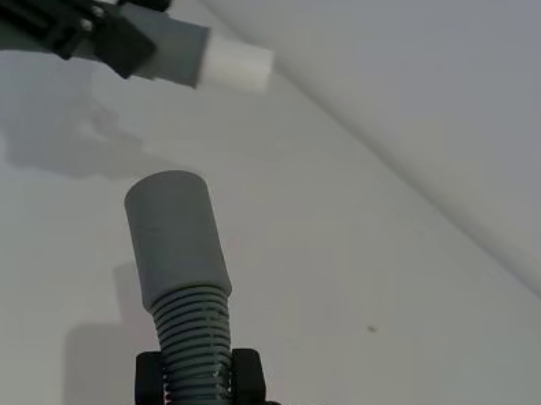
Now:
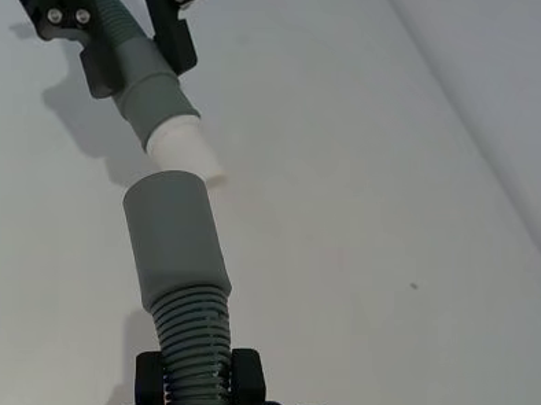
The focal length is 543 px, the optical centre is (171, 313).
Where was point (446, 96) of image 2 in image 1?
[311, 110]
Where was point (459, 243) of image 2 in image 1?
[390, 271]
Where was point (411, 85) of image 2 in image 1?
[273, 111]
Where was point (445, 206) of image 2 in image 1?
[360, 234]
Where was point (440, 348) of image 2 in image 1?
[421, 401]
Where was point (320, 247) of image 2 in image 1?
[254, 334]
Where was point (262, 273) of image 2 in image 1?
hidden
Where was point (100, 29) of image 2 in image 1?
moved
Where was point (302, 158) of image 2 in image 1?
hidden
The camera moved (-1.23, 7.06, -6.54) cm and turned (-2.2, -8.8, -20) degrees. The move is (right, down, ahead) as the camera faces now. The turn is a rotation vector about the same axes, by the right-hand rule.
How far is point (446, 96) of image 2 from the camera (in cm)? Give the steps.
In image 1: (311, 110)
Lens distortion: small
Without the rotation = (311, 110) rotated by (2.2, 8.8, 20) degrees = (477, 153)
Parallax in y = 153 − 96 = 57 px
Pixels from centre = 153 − 313 = -160 px
Depth = (focal length × move down − pixels from centre × move ahead) ÷ parallax = (543 × 7.06 − (-160) × (-6.54)) ÷ 57 = (3833.58 − 1046.4) ÷ 57 = 2787.18 ÷ 57 = 48.9 cm
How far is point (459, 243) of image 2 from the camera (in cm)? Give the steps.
In image 1: (390, 271)
Lens distortion: small
Without the rotation = (390, 271) rotated by (2.2, 8.8, 20) degrees = (498, 345)
Parallax in y = 345 − 243 = 102 px
Pixels from centre = 345 − 313 = 32 px
Depth = (focal length × move down − pixels from centre × move ahead) ÷ parallax = (543 × 7.06 − 32 × (-6.54)) ÷ 102 = (3833.58 − (-209.28)) ÷ 102 = 4042.86 ÷ 102 = 39.6 cm
